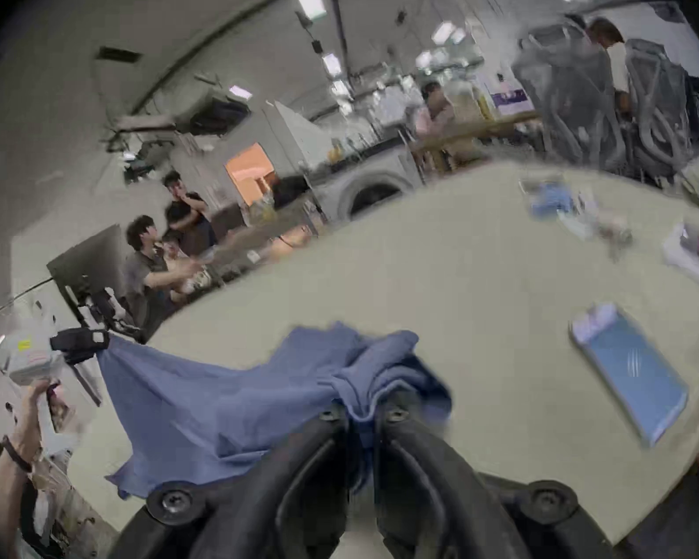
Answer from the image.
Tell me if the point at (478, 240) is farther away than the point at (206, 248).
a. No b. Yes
a

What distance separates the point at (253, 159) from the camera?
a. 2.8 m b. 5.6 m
b

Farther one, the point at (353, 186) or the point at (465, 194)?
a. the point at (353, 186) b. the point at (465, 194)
a

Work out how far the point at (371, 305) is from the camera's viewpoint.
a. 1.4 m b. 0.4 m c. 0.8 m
b

